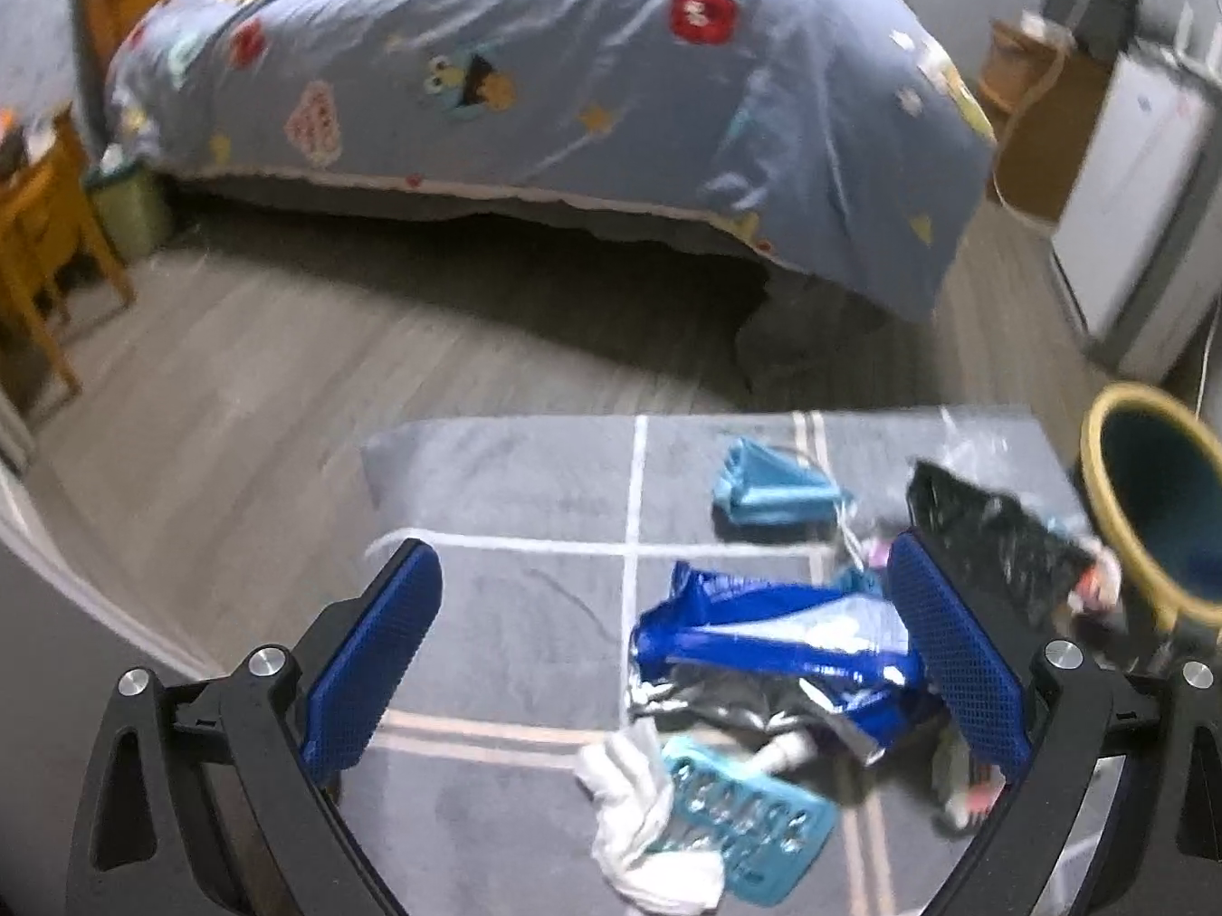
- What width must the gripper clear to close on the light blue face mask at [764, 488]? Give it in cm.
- 4.5 centimeters
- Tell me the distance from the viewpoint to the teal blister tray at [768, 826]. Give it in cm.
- 20.4 centimeters
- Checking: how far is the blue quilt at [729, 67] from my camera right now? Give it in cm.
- 52.8 centimeters
